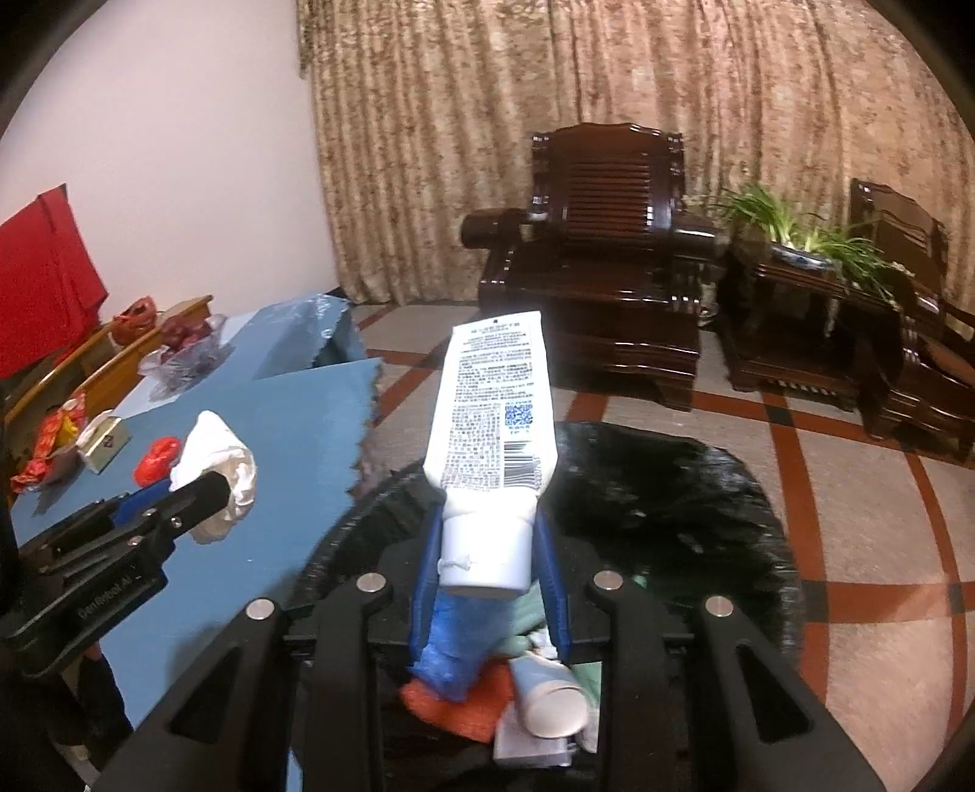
If you covered the half of the photo that doesn't show the white tissue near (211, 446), which half would stay visible, right or left?
Left.
If the hand sits mid-frame, which side of it, left or right, has less room to spare because of the white tissue?
Left.
